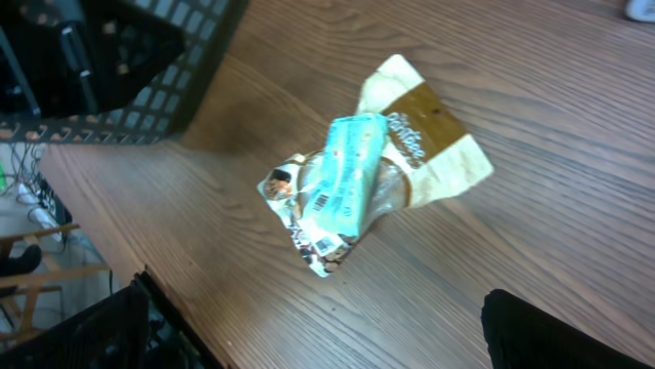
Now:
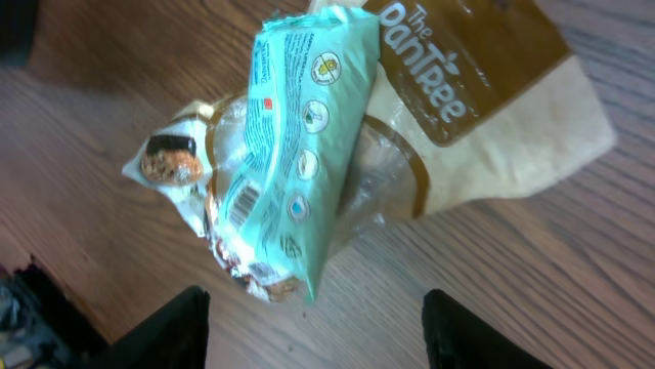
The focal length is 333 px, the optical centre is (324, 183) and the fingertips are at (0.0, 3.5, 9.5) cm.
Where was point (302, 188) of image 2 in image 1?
[355, 184]
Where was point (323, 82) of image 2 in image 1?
[365, 141]
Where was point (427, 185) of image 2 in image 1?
[410, 188]
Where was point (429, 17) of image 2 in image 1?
[408, 118]
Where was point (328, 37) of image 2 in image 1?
[366, 124]
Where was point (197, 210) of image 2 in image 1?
[287, 213]
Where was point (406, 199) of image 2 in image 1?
[401, 194]
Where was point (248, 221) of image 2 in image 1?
[323, 208]
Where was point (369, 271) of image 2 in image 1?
[383, 248]
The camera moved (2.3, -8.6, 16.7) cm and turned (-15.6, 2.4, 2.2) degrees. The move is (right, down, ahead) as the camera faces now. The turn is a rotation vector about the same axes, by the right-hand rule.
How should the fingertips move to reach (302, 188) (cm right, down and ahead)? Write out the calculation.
In image 1: (355, 184)
Lens distortion: small
With the camera's turn undone = (355, 184) rotated by (15.6, -2.4, -2.2) degrees = (340, 90)
Disparity in y = 90 - 188 = -98 px
Pixels from centre = 90 - 183 = -93 px
Depth = (focal length * move down - pixels from centre * move ahead) / disparity = (333 * (-8.6) - (-93) * 16.7) / (-98) = (-2863.8 - (-1553.1)) / (-98) = -1310.7 / (-98) = 13.4 cm
Right of the camera = (x - centre x) * depth / focal length = (302 - 324) * 13.4 / 333 = -0.9 cm
Down from the camera = (y - centre y) * depth / focal length = (188 - 183) * 13.4 / 333 = 0.2 cm
Offset = (right, down, depth) - fingertips = (-0.9, 0.2, 13.4) - (0.0, 3.5, 9.5) = (-0.9, -3.3, 3.9) cm
Is that point where the fingertips would close? no
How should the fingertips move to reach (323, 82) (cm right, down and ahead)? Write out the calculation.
In image 1: (365, 141)
Lens distortion: small
With the camera's turn undone = (365, 141) rotated by (15.6, -2.4, -2.2) degrees = (350, 42)
Disparity in y = 42 - 82 = -40 px
Pixels from centre = 42 - 183 = -141 px
Depth = (focal length * move down - pixels from centre * move ahead) / disparity = (333 * (-8.6) - (-141) * 16.7) / (-40) = (-2863.8 - (-2354.7)) / (-40) = -509.1 / (-40) = 12.7 cm
Right of the camera = (x - centre x) * depth / focal length = (323 - 324) * 12.7 / 333 = 0.0 cm
Down from the camera = (y - centre y) * depth / focal length = (82 - 183) * 12.7 / 333 = -3.9 cm
Offset = (right, down, depth) - fingertips = (0.0, -3.9, 12.7) - (0.0, 3.5, 9.5) = (0.0, -7.4, 3.2) cm
Is that point where the fingertips would close? no
